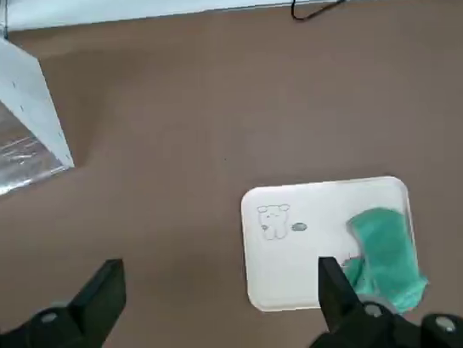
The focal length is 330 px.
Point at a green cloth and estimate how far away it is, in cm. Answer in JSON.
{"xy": [386, 271], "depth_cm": 57.0}
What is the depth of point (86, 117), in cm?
64.5
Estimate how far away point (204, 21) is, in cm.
66.4
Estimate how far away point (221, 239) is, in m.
0.610
